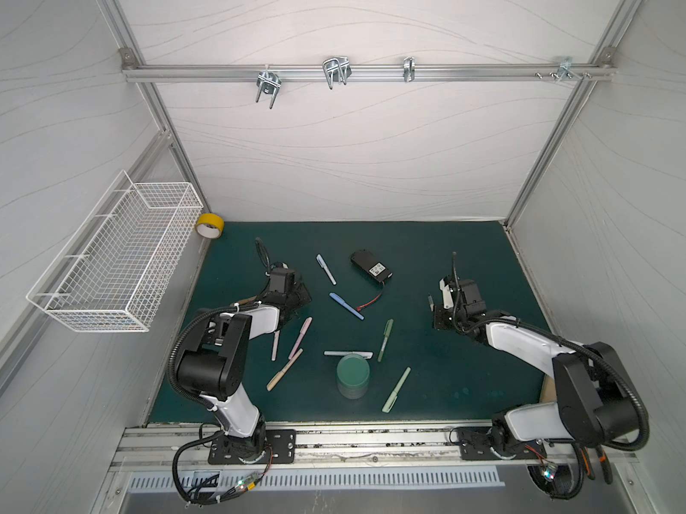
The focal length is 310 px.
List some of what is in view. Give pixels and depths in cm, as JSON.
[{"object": "dark green pen", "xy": [387, 330], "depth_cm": 94.2}, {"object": "aluminium cross rail", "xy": [130, 72], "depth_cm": 78.2}, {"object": "black battery box", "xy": [375, 269], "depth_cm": 107.4}, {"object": "metal hook clamp", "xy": [336, 69], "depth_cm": 78.3}, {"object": "white wire basket", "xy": [116, 273], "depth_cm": 69.6}, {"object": "small metal ring clamp", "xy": [408, 71], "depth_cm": 79.8}]
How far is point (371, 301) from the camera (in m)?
1.011
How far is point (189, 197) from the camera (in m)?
0.778
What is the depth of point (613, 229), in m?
0.799
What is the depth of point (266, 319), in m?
0.660
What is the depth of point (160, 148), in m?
0.885
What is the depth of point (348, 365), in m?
0.776
